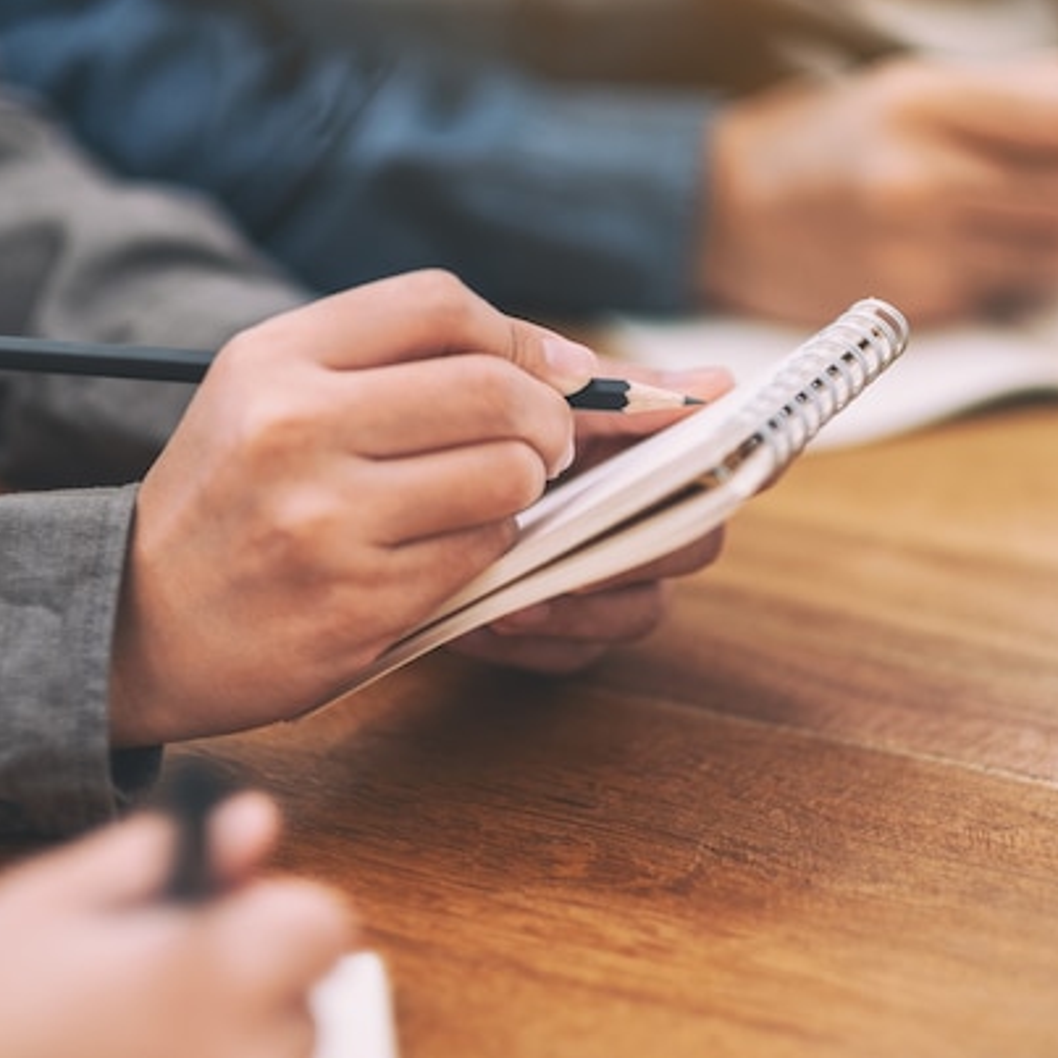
Along the viewing direction, how far away is point (318, 613)? Measure in centimeters. Answer in a sentence.
Answer: Along the camera's viewing axis, point (318, 613) is 53.5 centimeters out.
What's the distance to the spiral notebook from the camera position? Measure in centimeters. Answer in a sentence.
Answer: The z-distance from the camera to the spiral notebook is 51.8 centimeters.
Check whether the metal spiral binding lies at a greater depth than point (502, 665).
Answer: no
